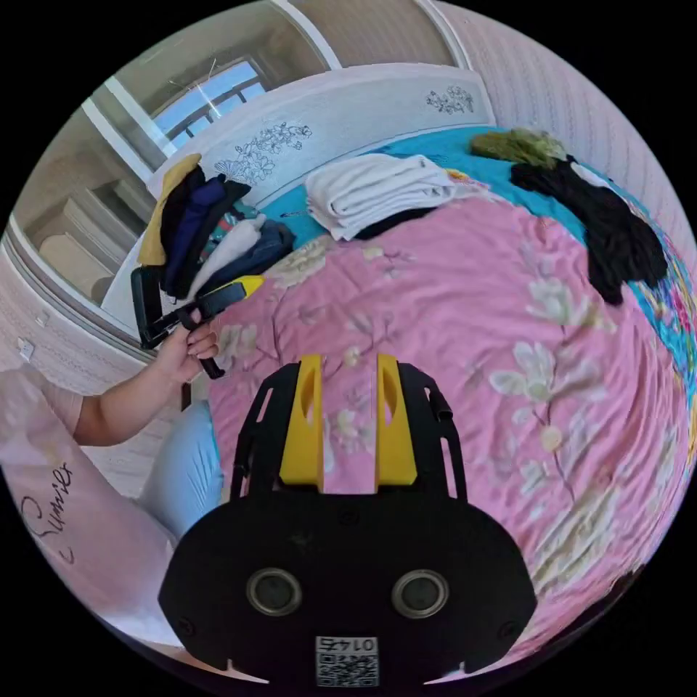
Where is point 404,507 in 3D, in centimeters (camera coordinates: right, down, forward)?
(1.6, 4.1, 4.5)

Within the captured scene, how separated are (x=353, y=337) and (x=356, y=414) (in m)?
0.125

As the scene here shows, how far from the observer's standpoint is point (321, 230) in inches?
21.64

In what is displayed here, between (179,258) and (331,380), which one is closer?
(331,380)

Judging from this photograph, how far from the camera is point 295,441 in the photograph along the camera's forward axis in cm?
7.0

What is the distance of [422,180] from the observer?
1.116ft

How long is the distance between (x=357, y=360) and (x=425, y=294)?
0.517ft

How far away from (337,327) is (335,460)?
215 millimetres

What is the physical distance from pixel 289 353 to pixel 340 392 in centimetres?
13.5

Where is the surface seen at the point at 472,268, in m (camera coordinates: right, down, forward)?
(0.223, -0.153, 0.301)

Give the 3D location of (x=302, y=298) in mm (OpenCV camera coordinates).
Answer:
(-93, -124, 426)

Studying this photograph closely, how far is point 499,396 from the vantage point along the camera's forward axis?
0.729ft

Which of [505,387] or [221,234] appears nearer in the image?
[505,387]

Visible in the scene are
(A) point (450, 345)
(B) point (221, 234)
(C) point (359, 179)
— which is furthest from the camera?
(B) point (221, 234)

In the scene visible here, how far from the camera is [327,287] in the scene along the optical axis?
0.416 meters

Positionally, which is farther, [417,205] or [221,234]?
[221,234]

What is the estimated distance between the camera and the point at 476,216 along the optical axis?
0.340 meters

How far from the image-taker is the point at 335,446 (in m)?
0.265

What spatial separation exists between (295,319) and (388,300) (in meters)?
0.187

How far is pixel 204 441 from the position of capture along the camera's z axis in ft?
1.436

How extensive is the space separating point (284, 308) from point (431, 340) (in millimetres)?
307

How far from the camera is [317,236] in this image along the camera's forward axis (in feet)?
1.781

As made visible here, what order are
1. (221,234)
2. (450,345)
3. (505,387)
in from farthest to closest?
(221,234)
(450,345)
(505,387)
